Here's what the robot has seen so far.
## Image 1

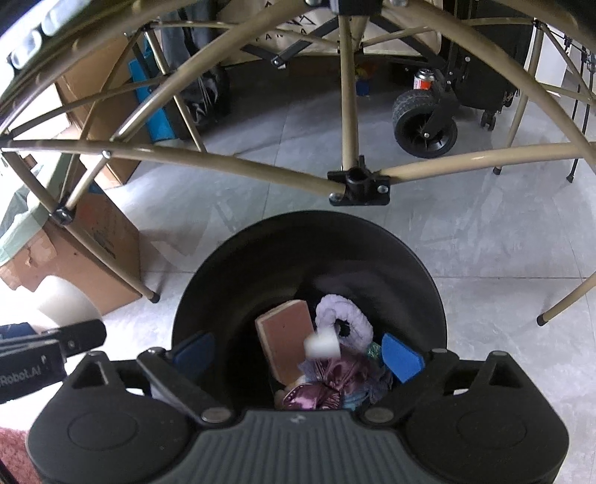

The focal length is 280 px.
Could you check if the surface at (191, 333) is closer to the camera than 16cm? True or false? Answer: False.
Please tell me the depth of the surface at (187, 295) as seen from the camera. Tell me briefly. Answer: Approximately 22.7cm.
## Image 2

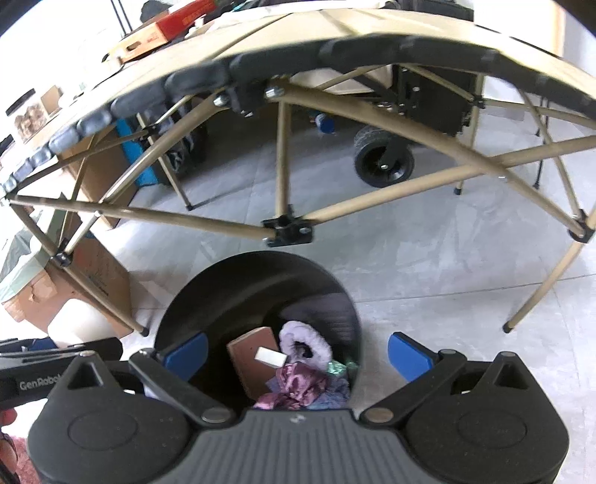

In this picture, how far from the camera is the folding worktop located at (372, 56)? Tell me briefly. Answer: It's roughly 7.2cm from the lens.
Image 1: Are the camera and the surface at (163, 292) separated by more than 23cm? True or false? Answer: True.
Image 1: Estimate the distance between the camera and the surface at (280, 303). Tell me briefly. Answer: It's roughly 38.4cm from the lens.
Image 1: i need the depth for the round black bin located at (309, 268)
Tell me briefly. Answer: 33.9cm, roughly.
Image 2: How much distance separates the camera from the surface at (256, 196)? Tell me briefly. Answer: About 80.6cm from the camera.
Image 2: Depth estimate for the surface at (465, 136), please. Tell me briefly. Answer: It's 87.4cm away.
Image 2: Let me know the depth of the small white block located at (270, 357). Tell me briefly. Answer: I'd estimate 39.1cm.
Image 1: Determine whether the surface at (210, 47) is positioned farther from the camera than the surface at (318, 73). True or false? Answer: False.
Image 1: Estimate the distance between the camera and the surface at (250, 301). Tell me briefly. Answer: That's 32.5cm.
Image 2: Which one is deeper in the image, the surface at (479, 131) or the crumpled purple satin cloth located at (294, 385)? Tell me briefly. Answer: The surface at (479, 131) lies farther out.
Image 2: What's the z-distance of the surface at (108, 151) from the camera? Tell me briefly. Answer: Close to 74.8cm.
